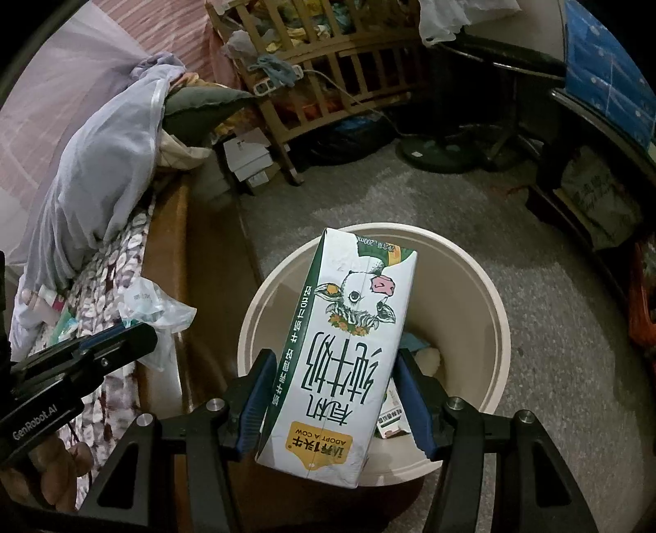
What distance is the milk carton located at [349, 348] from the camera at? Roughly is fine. Close to 10 cm.
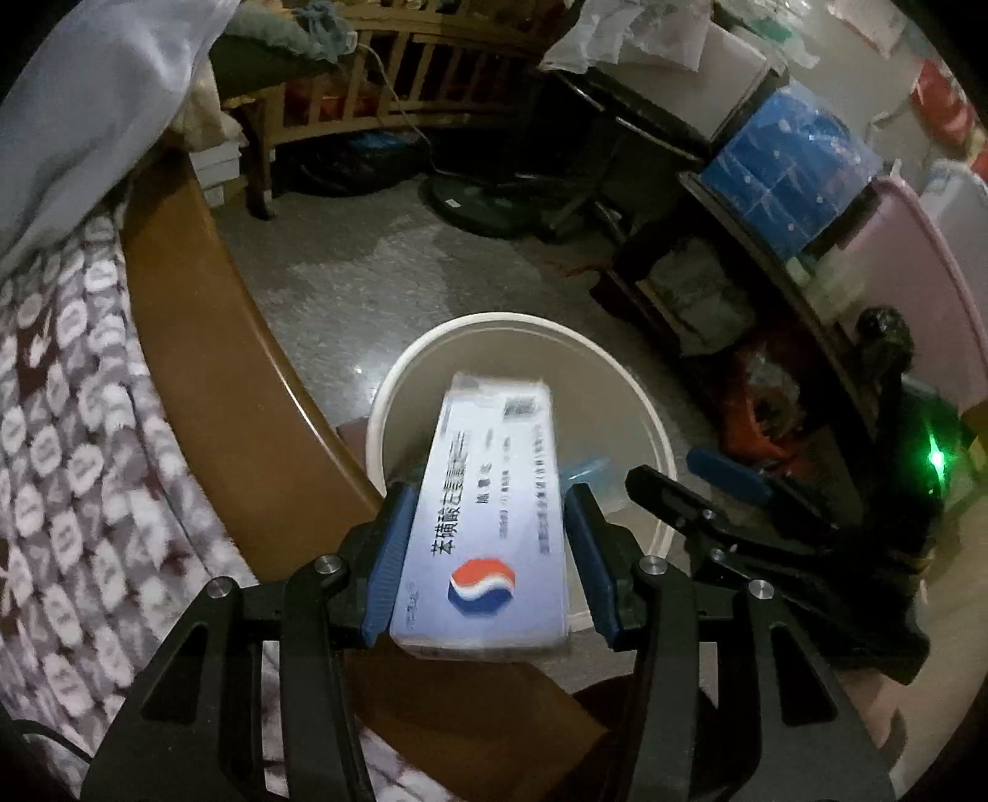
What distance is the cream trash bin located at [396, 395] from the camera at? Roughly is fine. Close to 28 cm.
